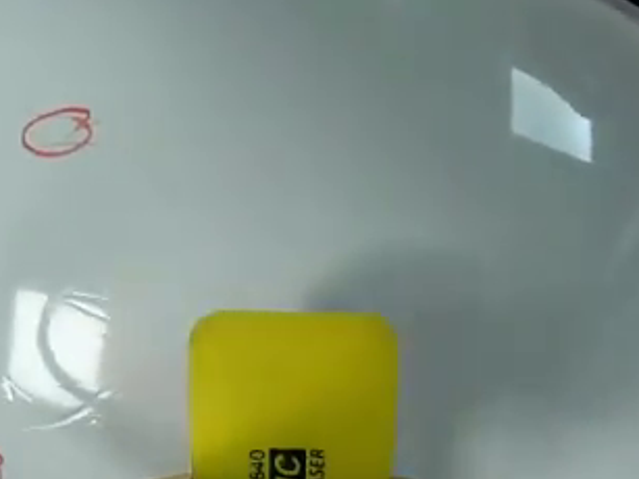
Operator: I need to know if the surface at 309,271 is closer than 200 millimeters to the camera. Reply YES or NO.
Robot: YES
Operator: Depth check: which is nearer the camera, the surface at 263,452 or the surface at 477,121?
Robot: the surface at 263,452
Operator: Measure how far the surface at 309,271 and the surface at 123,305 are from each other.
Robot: 76 millimeters
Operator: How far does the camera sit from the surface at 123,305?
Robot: 163 millimeters
